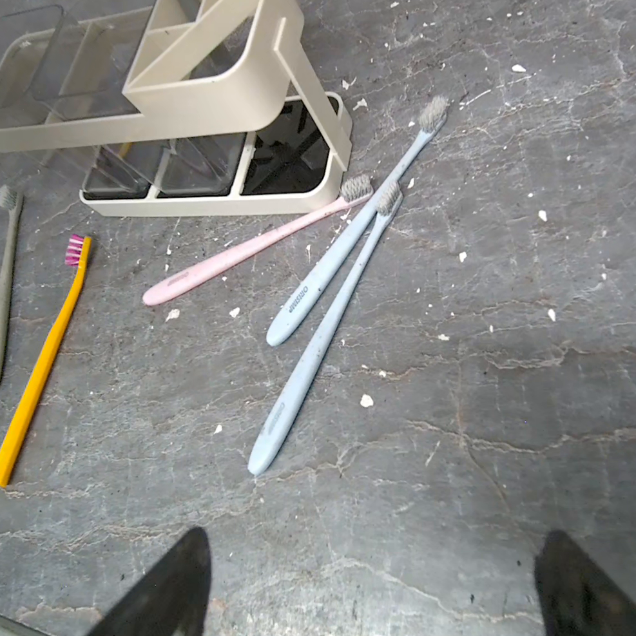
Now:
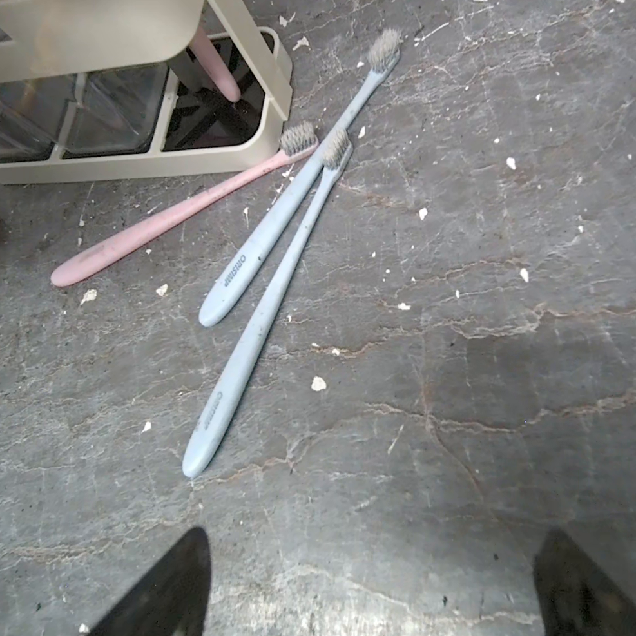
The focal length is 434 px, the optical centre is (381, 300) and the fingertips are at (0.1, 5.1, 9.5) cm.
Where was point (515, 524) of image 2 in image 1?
[536, 535]
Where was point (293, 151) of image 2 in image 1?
[351, 198]
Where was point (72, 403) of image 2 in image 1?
[156, 405]
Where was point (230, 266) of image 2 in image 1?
[294, 295]
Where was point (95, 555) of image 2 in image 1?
[171, 537]
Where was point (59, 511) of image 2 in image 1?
[142, 496]
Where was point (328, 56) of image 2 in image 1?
[384, 116]
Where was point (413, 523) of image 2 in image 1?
[446, 528]
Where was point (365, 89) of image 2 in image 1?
[415, 146]
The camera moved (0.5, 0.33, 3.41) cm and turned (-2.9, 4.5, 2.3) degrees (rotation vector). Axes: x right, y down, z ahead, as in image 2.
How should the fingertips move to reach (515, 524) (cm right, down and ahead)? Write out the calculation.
In image 1: (536, 535)
Lens distortion: small, but non-square pixels can throw off triangulation
Estimated depth ≈ 18.0 cm
Right of the camera ≈ 5.6 cm
Down from the camera ≈ 8.7 cm
Offset = (right, down, depth) − fingertips = (5.6, 8.7, 18.0) − (0.1, 5.1, 9.5) = (5.5, 3.6, 8.5) cm
Between the fingers? no
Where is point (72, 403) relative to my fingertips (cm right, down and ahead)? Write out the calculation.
In image 1: (156, 405)
Lens distortion: small
Corrected for the turn = (156, 405) rotated by (2.9, -4.5, -2.3) degrees = (118, 396)
Shift in x = 118 − 72 = 46 px
Pixels from centre = 118 − 381 = -263 px
Depth = (focal length × move right − pixels from centre × move ahead) ÷ shift = (434 × 0.5 − (-263) × 3.41) ÷ 46 = (217 − (-896.83)) ÷ 46 = 1113.83 ÷ 46 = 24.2 cm
Right of the camera ≈ -17.3 cm
Down from the camera ≈ 5.3 cm
Offset = (right, down, depth) − fingertips = (-17.3, 5.3, 24.2) − (0.1, 5.1, 9.5) = (-17.4, 0.2, 14.7) cm
Between the fingers? no
